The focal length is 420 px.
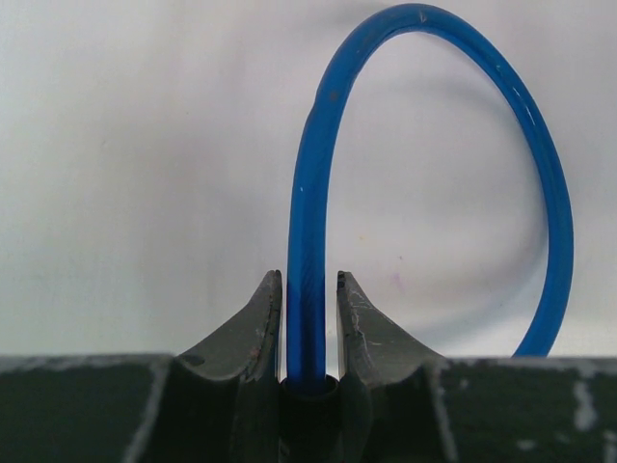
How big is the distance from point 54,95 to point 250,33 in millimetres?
99

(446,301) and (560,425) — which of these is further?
(446,301)

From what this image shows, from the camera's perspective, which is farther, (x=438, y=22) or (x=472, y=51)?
(x=472, y=51)

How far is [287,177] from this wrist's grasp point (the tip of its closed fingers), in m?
0.076

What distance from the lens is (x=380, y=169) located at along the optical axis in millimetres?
222

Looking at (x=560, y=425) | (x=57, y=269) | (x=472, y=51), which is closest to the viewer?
(x=560, y=425)

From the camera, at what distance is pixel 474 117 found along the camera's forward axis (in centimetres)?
24.3

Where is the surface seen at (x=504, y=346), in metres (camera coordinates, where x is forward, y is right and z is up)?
(0.220, 0.106, -0.062)

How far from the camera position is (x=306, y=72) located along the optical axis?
222 mm

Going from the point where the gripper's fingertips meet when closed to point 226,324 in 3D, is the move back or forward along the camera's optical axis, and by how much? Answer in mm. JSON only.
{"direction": "back", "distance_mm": 52}

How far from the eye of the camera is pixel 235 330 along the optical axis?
0.308 ft

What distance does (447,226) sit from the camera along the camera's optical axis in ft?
0.738

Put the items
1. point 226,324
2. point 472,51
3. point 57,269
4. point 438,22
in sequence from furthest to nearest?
point 472,51 → point 438,22 → point 57,269 → point 226,324

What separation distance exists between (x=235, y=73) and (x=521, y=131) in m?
0.172

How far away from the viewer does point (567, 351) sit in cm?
22.8

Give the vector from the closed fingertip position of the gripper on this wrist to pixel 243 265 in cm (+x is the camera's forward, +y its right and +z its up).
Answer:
(4.6, -3.2, 0.2)

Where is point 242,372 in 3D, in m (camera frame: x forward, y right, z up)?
(0.068, -0.011, -0.023)

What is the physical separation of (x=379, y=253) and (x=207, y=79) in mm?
123

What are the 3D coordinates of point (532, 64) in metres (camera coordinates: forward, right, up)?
(0.261, 0.144, 0.107)

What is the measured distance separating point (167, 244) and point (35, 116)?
0.082 metres

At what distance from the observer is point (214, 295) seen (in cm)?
19.0

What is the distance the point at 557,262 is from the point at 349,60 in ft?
0.557

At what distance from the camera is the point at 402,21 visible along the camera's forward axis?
0.179 metres

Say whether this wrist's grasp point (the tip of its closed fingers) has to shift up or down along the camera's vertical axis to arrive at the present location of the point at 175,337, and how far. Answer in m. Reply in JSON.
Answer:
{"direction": "down", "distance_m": 0.028}

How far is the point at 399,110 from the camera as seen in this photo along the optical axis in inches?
9.11

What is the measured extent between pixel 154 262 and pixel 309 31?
0.148 metres
